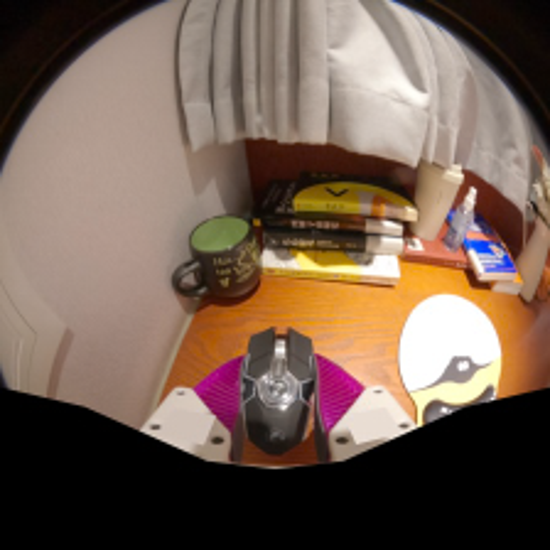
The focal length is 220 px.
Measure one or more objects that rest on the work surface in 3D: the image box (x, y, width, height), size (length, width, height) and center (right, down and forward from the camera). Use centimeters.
black mug: [172, 216, 88, 81]; [11.4, 7.8, 10.1]; [-7.6, -1.0, 28.9] cm

